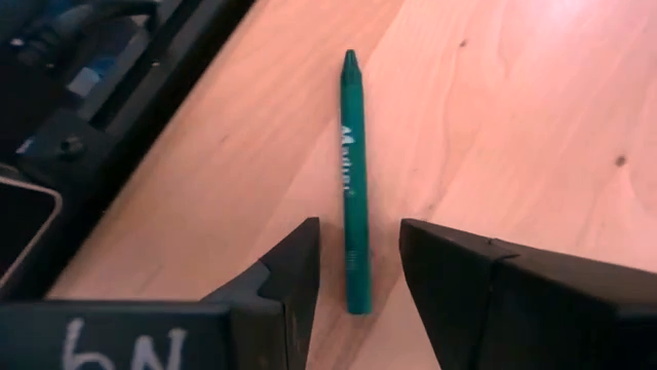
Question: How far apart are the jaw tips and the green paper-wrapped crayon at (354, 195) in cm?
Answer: 1.6 cm

